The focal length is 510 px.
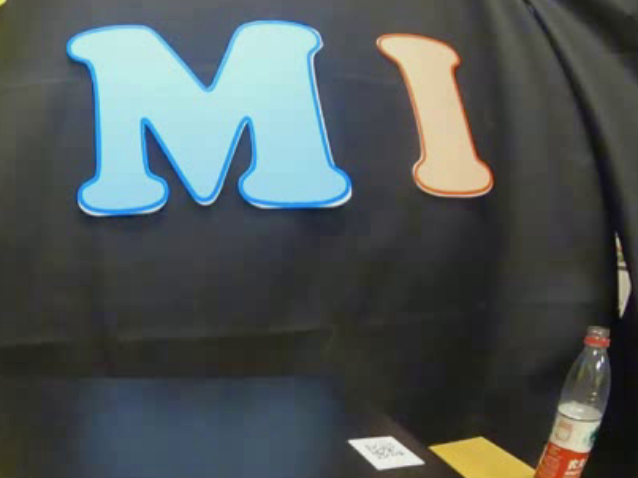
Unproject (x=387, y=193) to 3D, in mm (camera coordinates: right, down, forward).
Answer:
(102, -73, 727)

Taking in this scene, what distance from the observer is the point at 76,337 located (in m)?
0.551

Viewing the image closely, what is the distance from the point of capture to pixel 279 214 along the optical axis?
0.661 metres

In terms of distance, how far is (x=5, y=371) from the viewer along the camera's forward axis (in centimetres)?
51.1

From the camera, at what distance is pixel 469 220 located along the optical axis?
2.579 ft

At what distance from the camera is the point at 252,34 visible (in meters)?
0.671

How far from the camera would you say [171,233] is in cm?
60.4

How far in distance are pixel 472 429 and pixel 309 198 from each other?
1.691ft

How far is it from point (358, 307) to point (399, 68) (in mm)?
416

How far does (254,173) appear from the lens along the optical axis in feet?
2.132

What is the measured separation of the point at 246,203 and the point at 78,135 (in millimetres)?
229

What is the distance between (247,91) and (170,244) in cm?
25.9

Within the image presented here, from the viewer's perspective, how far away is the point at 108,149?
0.578 metres

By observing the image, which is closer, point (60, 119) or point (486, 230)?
point (60, 119)

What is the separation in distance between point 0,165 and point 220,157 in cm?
27.5

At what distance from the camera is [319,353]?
0.678 metres

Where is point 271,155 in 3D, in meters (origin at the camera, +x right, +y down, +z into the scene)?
(-0.056, -0.121, 0.661)

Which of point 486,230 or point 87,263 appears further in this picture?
point 486,230

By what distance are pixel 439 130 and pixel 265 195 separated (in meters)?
0.326

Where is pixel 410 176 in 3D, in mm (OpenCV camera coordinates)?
(144, -104, 746)
